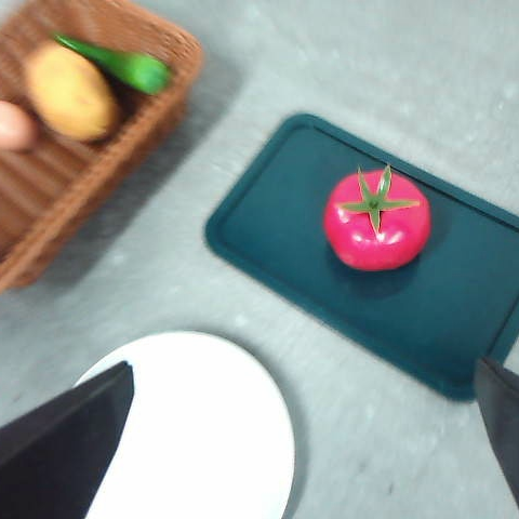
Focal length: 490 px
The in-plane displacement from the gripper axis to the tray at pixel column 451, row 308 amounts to 116 millimeters to the right and 106 millimeters down.
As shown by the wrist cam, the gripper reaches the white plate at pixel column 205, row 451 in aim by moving down.
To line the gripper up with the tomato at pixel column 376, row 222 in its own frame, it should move 50 millimeters to the right and 29 millimeters down.
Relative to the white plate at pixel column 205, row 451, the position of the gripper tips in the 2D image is higher.
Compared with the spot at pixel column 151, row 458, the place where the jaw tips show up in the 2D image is higher.
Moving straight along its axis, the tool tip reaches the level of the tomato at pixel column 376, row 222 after 226 millimeters.
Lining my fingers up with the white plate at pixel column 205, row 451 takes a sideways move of 74 millimeters to the left.
